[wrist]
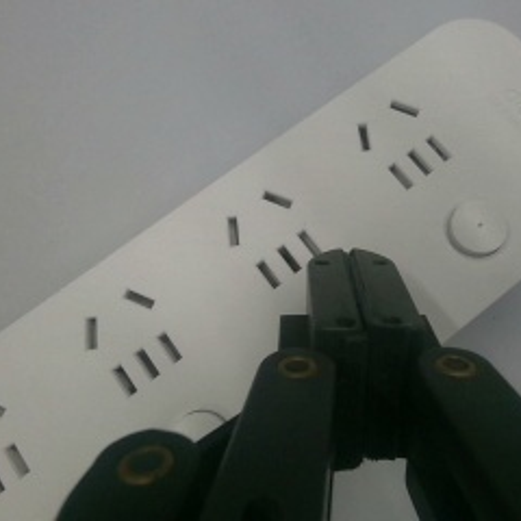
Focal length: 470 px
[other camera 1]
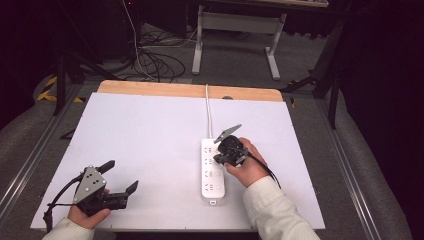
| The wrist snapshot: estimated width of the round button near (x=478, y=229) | 1.4 centimeters |
